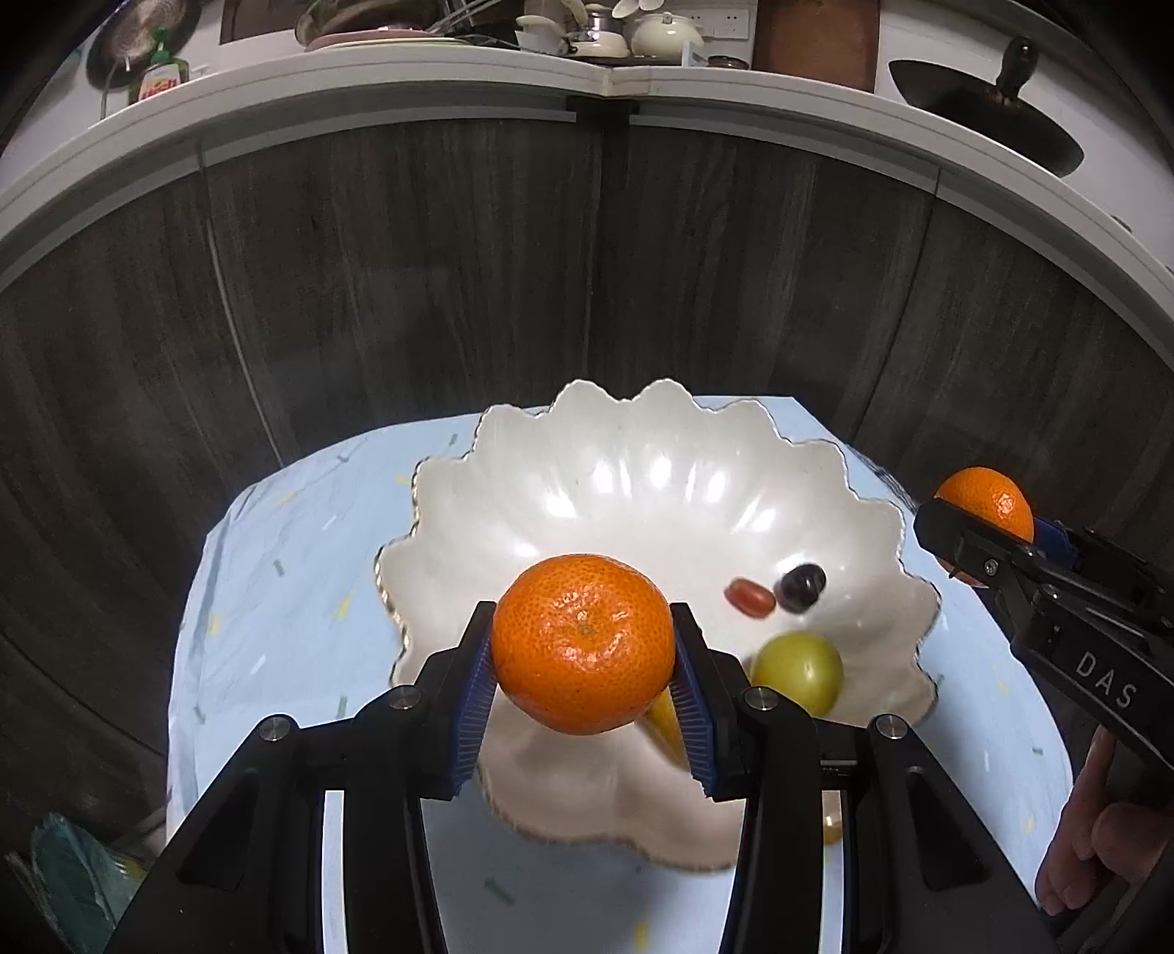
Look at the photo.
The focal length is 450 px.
Operator: Which vertical direction in the frame gets the round brownish fruit at (580,637) over to the white wavy bowl at (674,488)?
Robot: up
Operator: Which horizontal direction does the green round fruit at (800,667) take toward the round brownish fruit at (580,637) in this image, right or left?
Robot: left
Operator: Robot gripper fingers open to 2 cm: is the round brownish fruit at (580,637) too wide to fit between them? Reply YES or NO.
Robot: YES
Operator: Down or up: in the picture, where is the white wavy bowl at (674,488) compared with the green round fruit at (800,667)?
Robot: up
Operator: relative to the camera, is the green round fruit at (800,667) farther or closer than the white wavy bowl at (674,488)?
Robot: closer
Operator: would the round brownish fruit at (580,637) travel farther from the camera or closer to it on its way to the white wavy bowl at (674,488)?
Robot: farther
